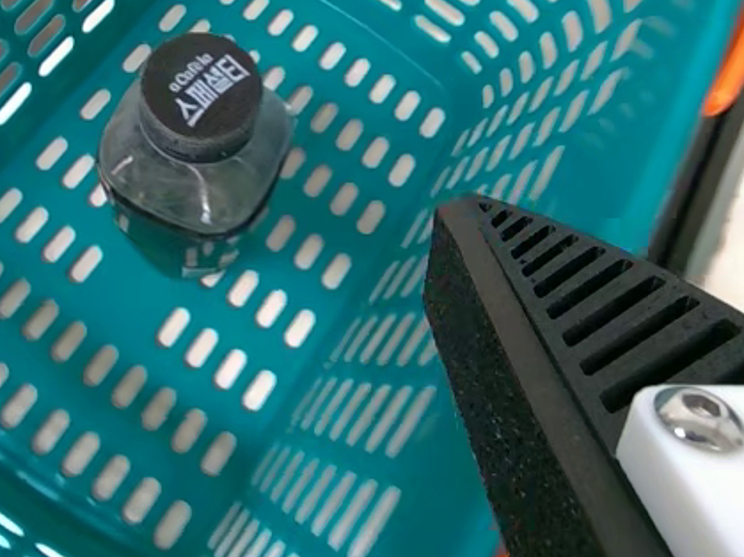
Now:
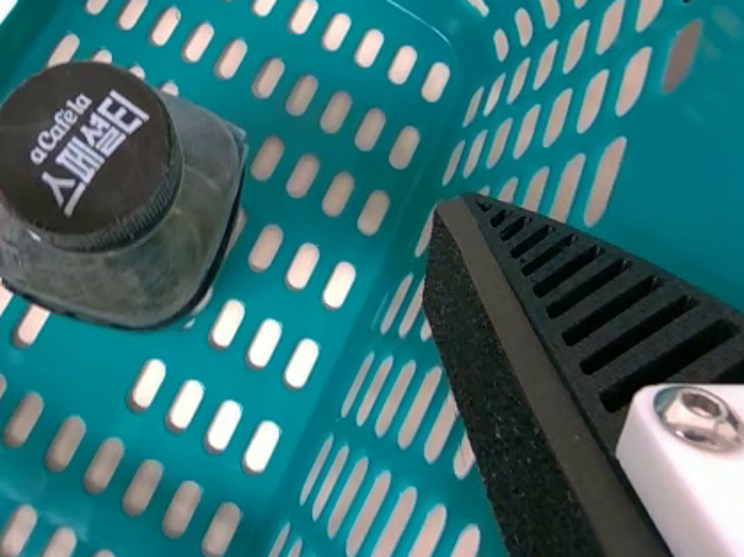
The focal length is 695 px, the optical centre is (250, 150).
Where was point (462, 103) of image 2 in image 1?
[452, 140]
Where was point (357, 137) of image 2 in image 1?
[365, 156]
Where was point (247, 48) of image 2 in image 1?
[285, 75]
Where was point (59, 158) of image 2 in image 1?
[188, 91]
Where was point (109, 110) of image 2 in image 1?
[223, 66]
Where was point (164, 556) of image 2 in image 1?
[169, 467]
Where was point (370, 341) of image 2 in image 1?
[358, 315]
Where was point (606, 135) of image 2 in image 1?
[551, 147]
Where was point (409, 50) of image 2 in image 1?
[414, 94]
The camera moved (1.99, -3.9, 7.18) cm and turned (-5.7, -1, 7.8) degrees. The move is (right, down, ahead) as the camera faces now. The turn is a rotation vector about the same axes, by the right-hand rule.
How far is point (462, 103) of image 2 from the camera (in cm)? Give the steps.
In image 1: (452, 140)
Lens distortion: small
With the camera's turn undone = (452, 140) rotated by (5.7, 1, -7.8) degrees = (459, 42)
Parallax in y = 42 - 103 = -61 px
Pixels from centre = 42 - 150 = -108 px
Depth = (focal length × move down - pixels from centre × move ahead) / parallax = (695 × (-3.9) - (-108) × 7.18) / (-61) = (-2710.5 - (-775.44)) / (-61) = -1935.06 / (-61) = 31.7 cm
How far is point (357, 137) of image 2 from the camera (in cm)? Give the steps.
In image 1: (365, 156)
Lens distortion: small
With the camera's turn undone = (365, 156) rotated by (5.7, 1, -7.8) degrees = (373, 70)
Parallax in y = 70 - 137 = -67 px
Pixels from centre = 70 - 150 = -80 px
Depth = (focal length × move down - pixels from centre × move ahead) / parallax = (695 × (-3.9) - (-80) × 7.18) / (-67) = (-2710.5 - (-574.4)) / (-67) = -2136.1 / (-67) = 31.9 cm
